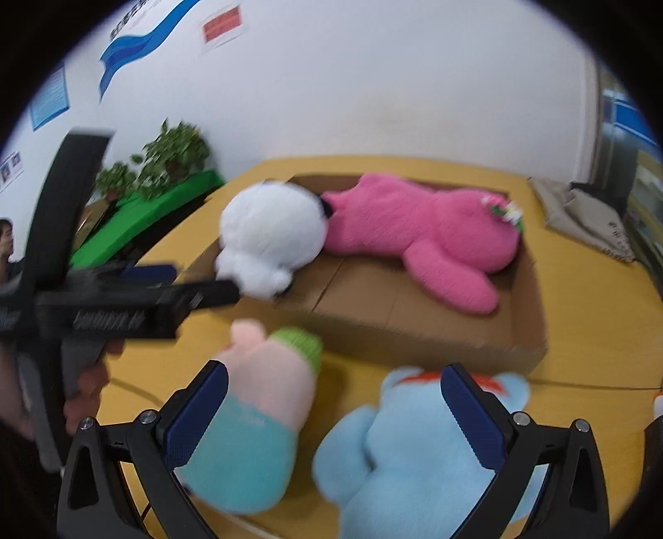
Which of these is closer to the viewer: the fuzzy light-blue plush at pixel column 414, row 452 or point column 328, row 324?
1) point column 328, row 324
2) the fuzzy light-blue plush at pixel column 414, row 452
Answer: 2) the fuzzy light-blue plush at pixel column 414, row 452
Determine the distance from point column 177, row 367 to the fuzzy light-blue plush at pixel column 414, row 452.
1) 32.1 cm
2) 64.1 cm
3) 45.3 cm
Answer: 1) 32.1 cm
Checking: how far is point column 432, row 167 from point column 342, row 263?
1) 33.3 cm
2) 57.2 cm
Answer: 2) 57.2 cm
